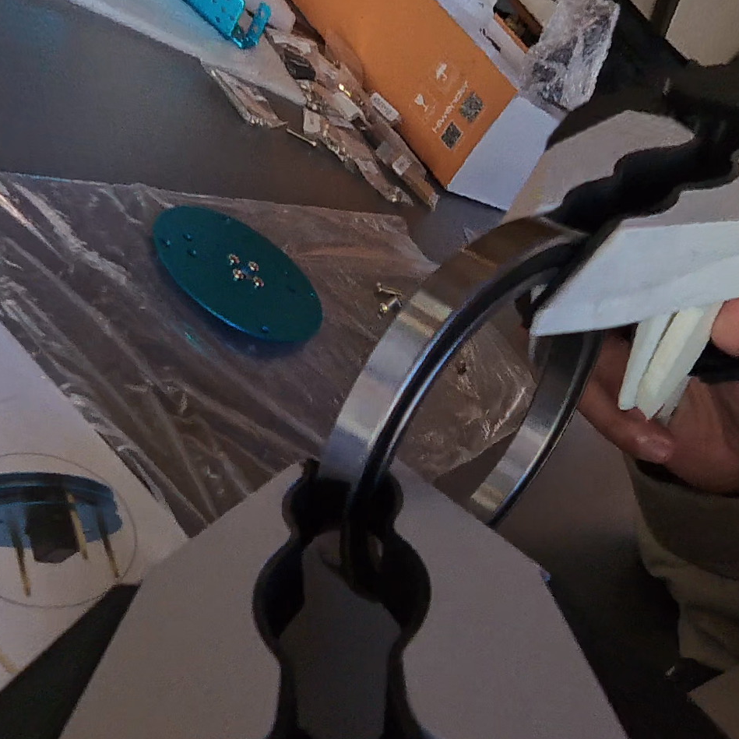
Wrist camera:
**Question:** Depth reading at the point at 174,713, in mm?
**Answer:** 66

**Question:** Depth reading at the point at 53,30, in mm?
**Answer:** 345

**Question:** Depth reading at the point at 563,135, in mm?
**Answer:** 189

**Question:** Depth reading at the point at 28,404, in mm?
**Answer:** 180

**Question:** Depth reading at the point at 699,728, in mm?
**Answer:** 66

